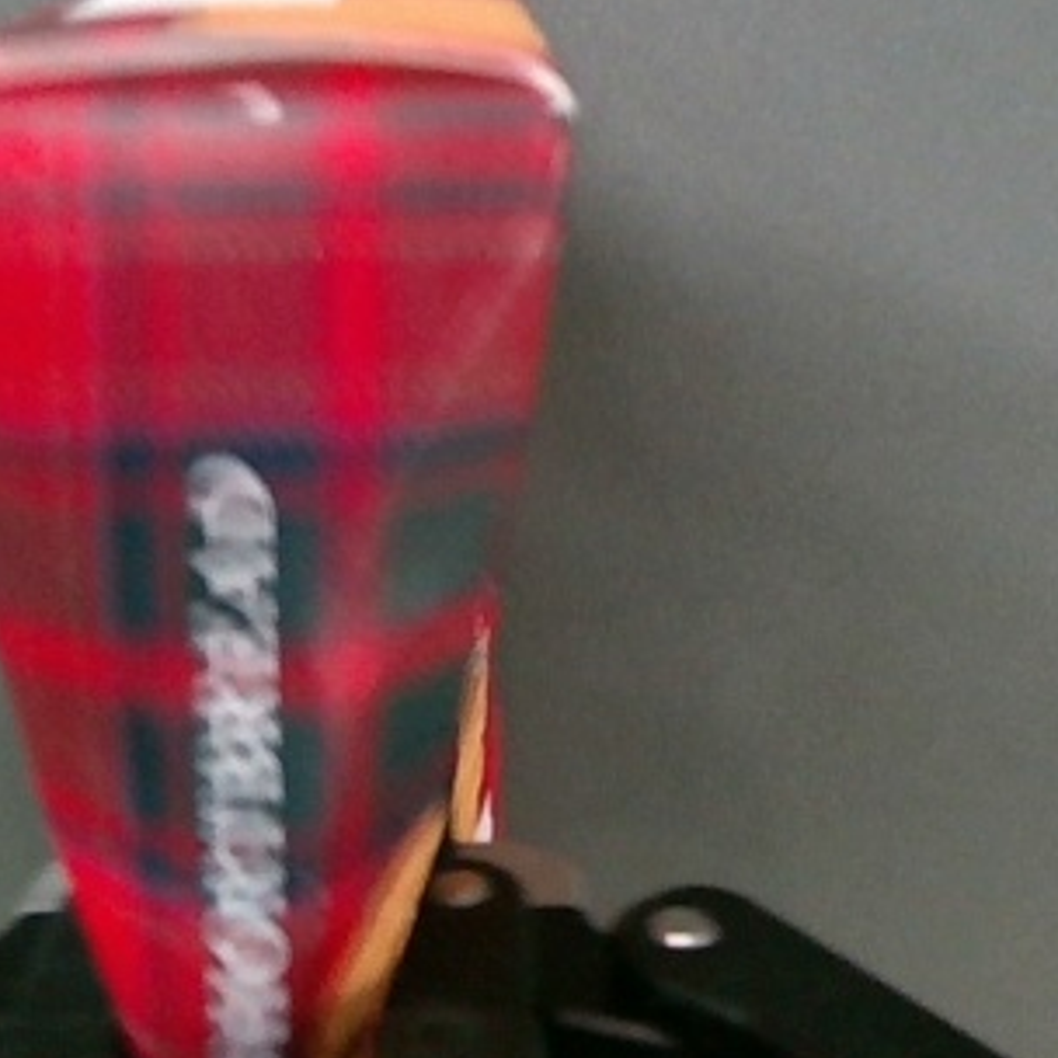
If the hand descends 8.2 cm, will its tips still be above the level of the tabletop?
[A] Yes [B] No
B
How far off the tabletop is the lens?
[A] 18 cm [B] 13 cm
A
